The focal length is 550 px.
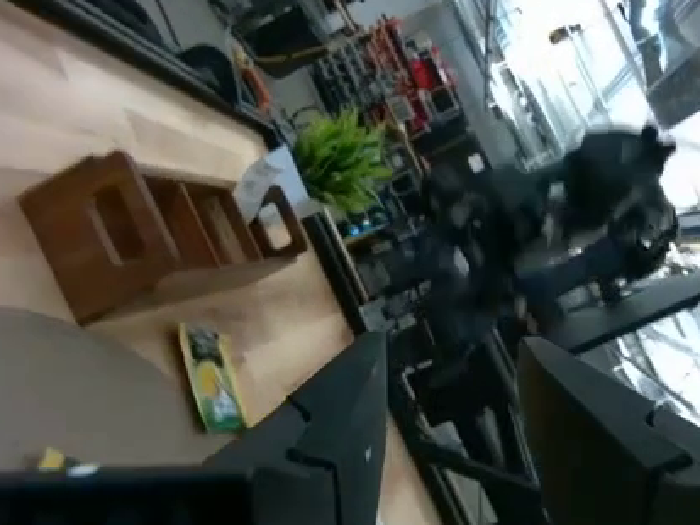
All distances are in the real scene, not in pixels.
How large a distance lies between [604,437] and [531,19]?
4637 millimetres

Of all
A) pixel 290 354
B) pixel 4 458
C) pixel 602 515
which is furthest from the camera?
pixel 290 354

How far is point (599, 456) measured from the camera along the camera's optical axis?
0.07 metres

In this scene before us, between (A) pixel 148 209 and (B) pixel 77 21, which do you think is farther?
(B) pixel 77 21

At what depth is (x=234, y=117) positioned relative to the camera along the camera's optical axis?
0.72 m

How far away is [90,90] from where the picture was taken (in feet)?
1.44

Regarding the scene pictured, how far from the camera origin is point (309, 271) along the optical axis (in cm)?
74.8

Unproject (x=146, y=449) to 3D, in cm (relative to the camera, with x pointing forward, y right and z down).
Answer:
(31.7, -11.1, 10.4)

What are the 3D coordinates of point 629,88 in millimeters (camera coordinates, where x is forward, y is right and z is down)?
(3993, 2148, -1336)

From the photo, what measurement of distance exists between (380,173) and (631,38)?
4154 millimetres

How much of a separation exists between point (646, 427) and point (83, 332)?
0.31 meters

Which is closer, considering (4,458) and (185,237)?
(4,458)

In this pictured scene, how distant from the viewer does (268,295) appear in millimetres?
580

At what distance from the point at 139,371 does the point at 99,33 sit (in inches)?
11.69

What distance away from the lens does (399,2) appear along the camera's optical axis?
429.8 centimetres

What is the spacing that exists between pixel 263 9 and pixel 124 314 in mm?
4153

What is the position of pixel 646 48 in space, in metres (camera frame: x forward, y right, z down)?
(3.837, 2.201, -1.594)

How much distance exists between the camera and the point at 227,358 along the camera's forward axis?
439 mm

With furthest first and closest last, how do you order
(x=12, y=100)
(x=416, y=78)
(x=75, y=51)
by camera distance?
(x=416, y=78) → (x=75, y=51) → (x=12, y=100)

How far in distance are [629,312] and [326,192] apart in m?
0.78

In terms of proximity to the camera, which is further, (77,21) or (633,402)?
(77,21)

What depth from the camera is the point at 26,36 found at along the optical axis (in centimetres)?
39.9

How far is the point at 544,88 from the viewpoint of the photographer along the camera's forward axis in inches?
163.72
